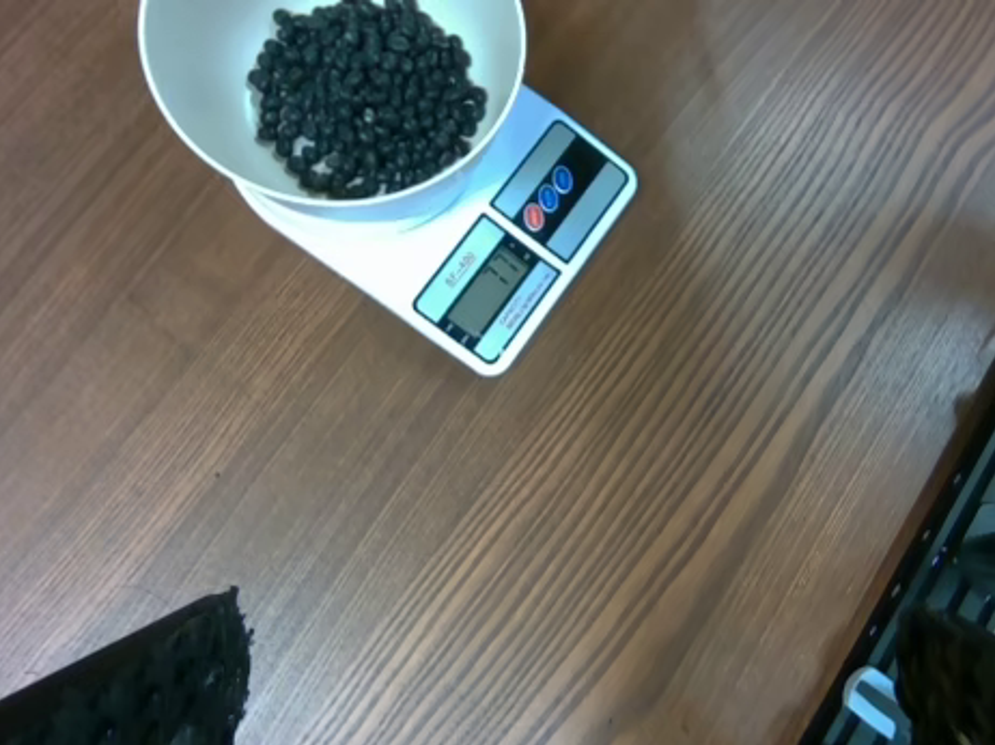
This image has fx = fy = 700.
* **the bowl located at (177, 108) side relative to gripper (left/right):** Left.
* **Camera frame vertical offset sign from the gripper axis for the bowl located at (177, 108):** Up.
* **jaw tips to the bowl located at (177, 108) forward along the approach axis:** 250 mm.
